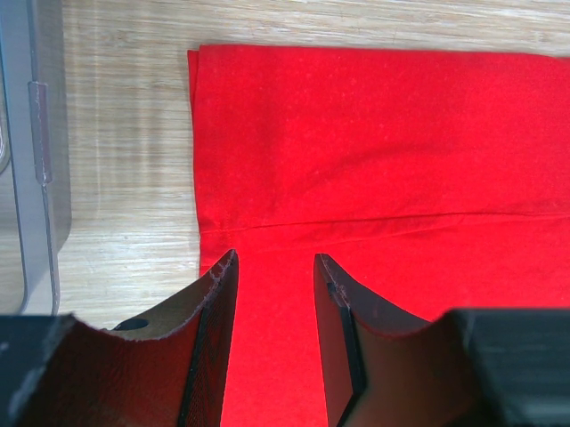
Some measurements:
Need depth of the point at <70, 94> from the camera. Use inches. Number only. 7.9
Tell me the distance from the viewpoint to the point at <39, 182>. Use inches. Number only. 4.7
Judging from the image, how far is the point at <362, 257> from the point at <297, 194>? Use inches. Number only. 2.8
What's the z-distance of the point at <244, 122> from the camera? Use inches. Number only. 8.6
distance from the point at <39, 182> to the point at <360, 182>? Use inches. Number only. 7.3
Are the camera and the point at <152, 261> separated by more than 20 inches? No
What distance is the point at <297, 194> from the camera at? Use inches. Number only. 9.4
